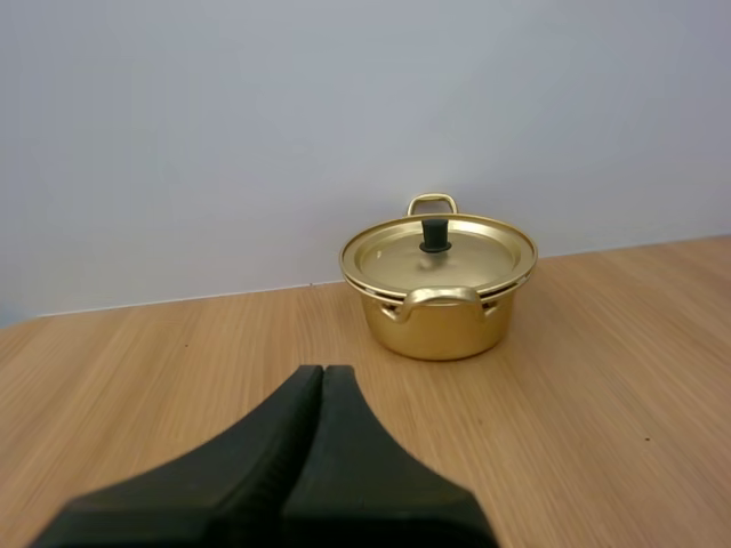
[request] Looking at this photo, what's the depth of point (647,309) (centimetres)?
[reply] Point (647,309) sits about 41.3 cm away.
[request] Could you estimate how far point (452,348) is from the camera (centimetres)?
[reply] 35.5 cm, roughly.
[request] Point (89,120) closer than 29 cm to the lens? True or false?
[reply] False
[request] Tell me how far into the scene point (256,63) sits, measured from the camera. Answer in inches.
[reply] That's 15.9 in.
